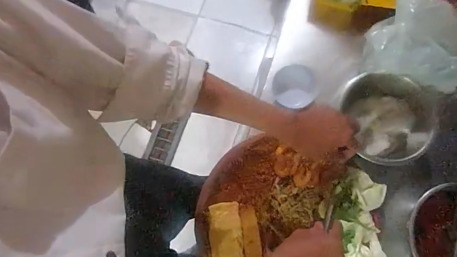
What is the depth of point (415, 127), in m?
0.558
